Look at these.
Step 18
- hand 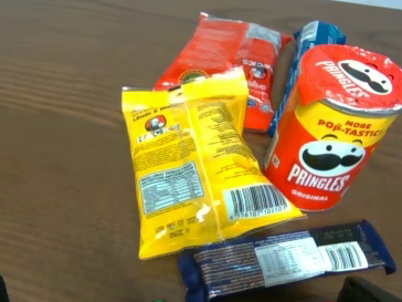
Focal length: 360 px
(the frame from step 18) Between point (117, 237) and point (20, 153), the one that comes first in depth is point (117, 237).
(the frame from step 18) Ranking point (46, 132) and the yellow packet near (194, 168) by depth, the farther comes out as point (46, 132).
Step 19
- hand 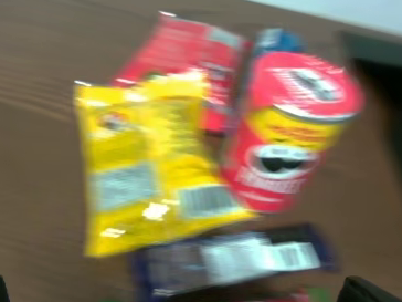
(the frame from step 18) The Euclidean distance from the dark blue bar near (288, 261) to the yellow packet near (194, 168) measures 8.6 cm.
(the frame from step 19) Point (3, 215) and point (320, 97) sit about 22.5 cm from each other.
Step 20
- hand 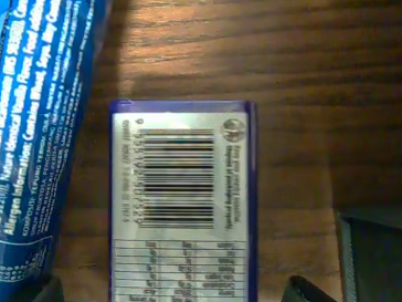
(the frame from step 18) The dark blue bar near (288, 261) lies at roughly 22.5 cm from the camera.
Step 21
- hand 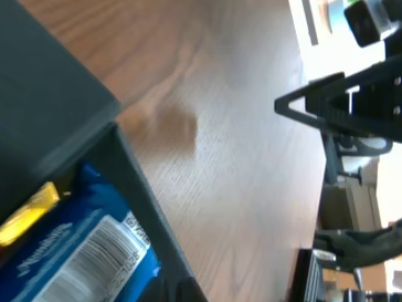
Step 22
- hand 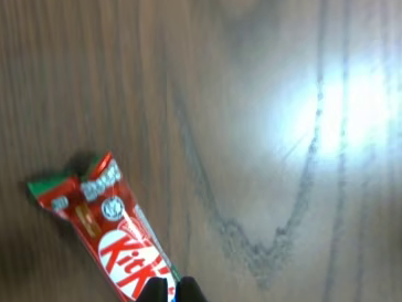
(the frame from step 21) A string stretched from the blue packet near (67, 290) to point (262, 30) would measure 54.1 cm.
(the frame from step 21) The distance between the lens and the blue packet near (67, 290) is 9.5 cm.
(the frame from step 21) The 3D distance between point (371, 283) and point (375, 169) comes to 128.3 cm.
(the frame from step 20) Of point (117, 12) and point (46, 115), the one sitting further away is point (117, 12).
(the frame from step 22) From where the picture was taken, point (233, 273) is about 18.0 cm away.
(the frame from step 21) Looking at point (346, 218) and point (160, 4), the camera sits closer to point (160, 4).
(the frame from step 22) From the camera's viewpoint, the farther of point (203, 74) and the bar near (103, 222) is point (203, 74).
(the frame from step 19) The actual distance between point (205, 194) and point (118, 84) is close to 15.1 cm.
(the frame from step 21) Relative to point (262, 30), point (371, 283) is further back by 268.4 cm.
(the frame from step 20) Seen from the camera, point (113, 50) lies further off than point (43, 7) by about 4.1 cm.
